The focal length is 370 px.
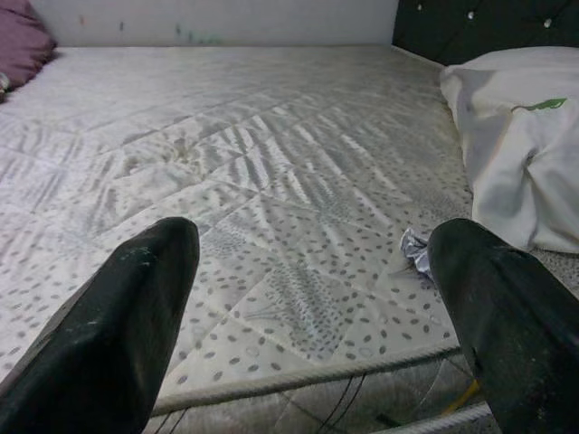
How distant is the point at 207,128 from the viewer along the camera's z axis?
67.7 centimetres

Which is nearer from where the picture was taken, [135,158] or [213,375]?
[213,375]

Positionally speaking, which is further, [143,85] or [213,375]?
[143,85]

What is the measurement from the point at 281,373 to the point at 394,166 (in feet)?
1.314

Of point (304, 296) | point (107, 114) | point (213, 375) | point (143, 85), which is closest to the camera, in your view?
point (213, 375)

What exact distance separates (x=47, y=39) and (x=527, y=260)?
50.53 inches

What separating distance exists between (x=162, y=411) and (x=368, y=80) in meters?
0.962

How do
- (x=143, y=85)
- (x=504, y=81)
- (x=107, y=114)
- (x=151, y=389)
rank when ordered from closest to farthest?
(x=151, y=389) < (x=504, y=81) < (x=107, y=114) < (x=143, y=85)

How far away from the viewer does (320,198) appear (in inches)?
19.47

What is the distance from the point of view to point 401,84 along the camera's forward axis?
3.255 ft

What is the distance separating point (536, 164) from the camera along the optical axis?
1.327 feet

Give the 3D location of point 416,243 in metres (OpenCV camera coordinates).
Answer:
(0.143, 0.029, 0.423)

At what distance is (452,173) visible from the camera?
22.78 inches

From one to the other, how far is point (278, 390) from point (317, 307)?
0.281ft

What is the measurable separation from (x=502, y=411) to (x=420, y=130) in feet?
2.365

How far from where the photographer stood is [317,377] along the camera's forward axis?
0.942ft

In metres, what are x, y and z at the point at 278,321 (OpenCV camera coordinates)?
(-0.012, 0.092, 0.327)

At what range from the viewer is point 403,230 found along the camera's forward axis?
445 millimetres

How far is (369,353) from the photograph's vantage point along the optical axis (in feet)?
1.007

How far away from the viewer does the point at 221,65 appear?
3.466 feet

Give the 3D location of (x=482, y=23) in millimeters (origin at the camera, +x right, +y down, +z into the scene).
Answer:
(536, -548, 1026)

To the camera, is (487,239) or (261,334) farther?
(261,334)

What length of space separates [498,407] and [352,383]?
9.33 inches
